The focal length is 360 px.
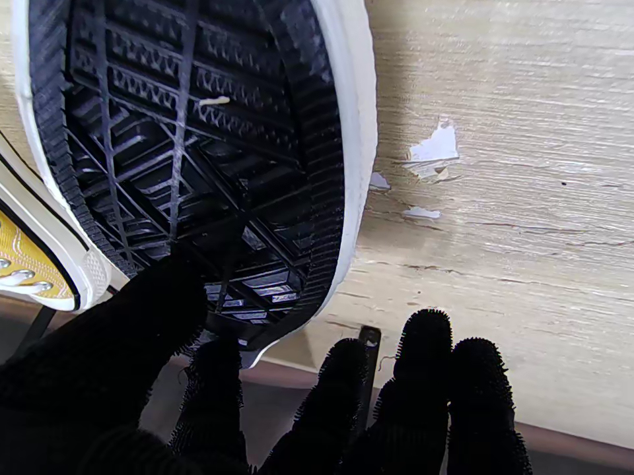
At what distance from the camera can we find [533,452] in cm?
41.7

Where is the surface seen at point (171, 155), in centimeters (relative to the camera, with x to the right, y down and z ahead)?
(-3.2, -1.8, 7.7)

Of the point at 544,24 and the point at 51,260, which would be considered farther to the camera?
the point at 51,260

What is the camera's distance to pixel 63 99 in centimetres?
7.4

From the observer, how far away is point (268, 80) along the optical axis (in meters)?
0.062

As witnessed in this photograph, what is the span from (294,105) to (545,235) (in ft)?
0.373

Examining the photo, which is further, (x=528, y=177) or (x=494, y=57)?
(x=528, y=177)

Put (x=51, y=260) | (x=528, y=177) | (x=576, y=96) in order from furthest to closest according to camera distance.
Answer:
1. (x=51, y=260)
2. (x=528, y=177)
3. (x=576, y=96)

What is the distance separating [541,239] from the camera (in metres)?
0.138

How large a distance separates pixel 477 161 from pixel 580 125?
25mm

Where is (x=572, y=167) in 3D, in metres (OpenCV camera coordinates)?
(0.072, -0.020, 0.108)

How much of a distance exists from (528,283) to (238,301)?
0.132 meters

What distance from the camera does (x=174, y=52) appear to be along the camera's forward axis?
6.3 centimetres

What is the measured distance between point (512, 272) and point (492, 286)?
0.017m

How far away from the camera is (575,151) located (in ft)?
0.338

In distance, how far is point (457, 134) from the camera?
0.106 meters

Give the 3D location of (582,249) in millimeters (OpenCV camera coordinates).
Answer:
(96, 5, 138)

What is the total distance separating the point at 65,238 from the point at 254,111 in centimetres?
19.3

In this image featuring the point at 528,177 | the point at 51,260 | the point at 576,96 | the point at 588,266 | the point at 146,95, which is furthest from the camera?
the point at 51,260

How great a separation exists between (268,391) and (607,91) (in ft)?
1.622

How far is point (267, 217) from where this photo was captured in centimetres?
8.2

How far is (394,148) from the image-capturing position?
0.116 meters

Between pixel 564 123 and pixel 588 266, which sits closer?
pixel 564 123
